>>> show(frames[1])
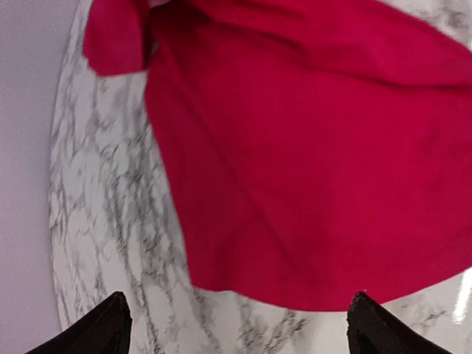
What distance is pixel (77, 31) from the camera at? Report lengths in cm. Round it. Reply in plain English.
Roughly 43cm.

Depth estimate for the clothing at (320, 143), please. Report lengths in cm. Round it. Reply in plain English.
Estimated at 21cm.

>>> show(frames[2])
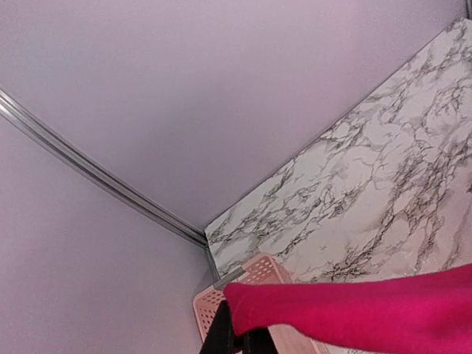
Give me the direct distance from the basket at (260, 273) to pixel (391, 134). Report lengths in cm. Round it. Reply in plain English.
roughly 44cm

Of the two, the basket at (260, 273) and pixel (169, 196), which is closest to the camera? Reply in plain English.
The closer one is the basket at (260, 273).

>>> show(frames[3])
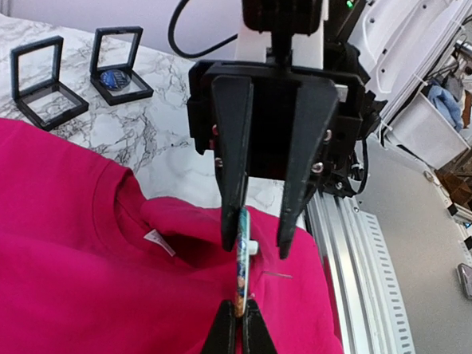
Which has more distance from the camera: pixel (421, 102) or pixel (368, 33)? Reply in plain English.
Pixel (421, 102) is the farther one.

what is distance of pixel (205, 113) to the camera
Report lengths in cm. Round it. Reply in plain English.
Roughly 15cm.

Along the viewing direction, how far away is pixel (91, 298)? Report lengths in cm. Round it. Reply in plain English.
The camera is 16cm from pixel (91, 298).

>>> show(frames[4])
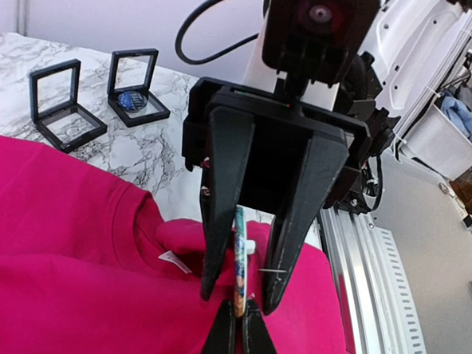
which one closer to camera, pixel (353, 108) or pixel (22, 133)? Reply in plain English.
Pixel (353, 108), by the look of it.

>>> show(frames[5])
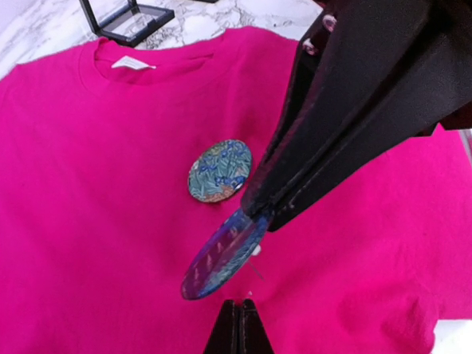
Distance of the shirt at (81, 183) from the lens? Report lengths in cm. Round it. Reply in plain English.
Its depth is about 17cm.

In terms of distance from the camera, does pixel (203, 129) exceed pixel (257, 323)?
yes

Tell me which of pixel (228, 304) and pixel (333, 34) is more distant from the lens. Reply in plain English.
Pixel (228, 304) sits farther back.

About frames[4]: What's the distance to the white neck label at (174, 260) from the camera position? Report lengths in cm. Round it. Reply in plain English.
About 22cm.

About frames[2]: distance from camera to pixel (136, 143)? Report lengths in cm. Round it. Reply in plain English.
Around 56cm.

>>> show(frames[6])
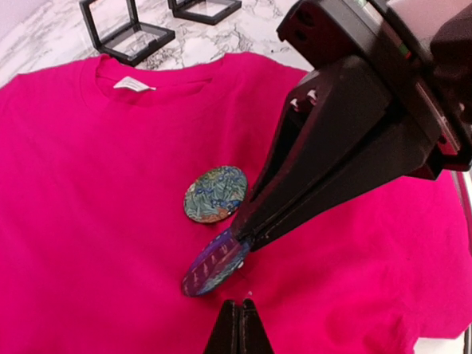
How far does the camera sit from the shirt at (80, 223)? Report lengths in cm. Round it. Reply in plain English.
Approximately 17cm.

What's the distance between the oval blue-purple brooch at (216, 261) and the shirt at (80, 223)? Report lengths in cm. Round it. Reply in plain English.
~12cm

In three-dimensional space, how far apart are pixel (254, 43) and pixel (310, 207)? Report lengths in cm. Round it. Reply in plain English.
24cm or so.

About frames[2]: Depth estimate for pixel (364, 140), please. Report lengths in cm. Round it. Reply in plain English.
61cm.

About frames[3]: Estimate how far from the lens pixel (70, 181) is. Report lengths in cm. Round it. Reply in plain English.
About 22cm from the camera.

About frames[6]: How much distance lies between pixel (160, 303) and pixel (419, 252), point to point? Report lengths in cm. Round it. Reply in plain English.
Roughly 17cm in a straight line.

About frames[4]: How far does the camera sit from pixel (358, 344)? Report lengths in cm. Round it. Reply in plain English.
Its depth is about 24cm.

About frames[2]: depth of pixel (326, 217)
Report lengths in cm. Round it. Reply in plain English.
Approximately 57cm.

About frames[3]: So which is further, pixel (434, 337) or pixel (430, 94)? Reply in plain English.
The farther one is pixel (430, 94).

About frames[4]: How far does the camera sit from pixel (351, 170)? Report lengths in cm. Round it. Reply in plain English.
I'd estimate 15cm.

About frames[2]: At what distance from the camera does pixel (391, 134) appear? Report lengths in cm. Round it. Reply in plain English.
It's about 57cm away.

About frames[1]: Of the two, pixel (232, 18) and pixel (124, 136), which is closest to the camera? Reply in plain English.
Going with pixel (232, 18).

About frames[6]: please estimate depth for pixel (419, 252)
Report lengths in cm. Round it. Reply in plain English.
Roughly 15cm from the viewpoint.

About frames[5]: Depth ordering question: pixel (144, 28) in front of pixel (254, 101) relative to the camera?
no

